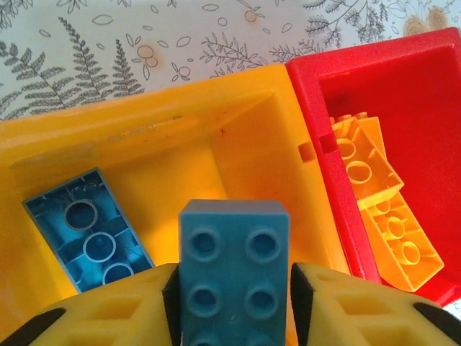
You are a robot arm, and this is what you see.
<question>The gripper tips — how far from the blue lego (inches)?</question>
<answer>about 0.7 in</answer>
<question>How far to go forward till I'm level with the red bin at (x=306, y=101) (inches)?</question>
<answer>about 1.4 in</answer>
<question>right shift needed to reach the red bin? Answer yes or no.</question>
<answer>yes</answer>
